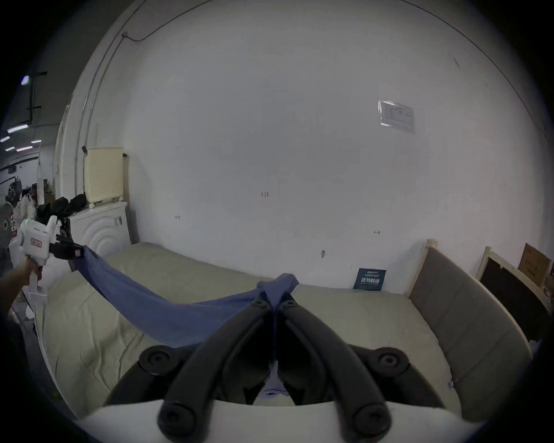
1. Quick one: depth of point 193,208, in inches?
37.5 inches
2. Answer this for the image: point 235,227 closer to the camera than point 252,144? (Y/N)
N
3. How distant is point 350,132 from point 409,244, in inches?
26.5 inches
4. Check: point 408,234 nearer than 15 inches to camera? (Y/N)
N
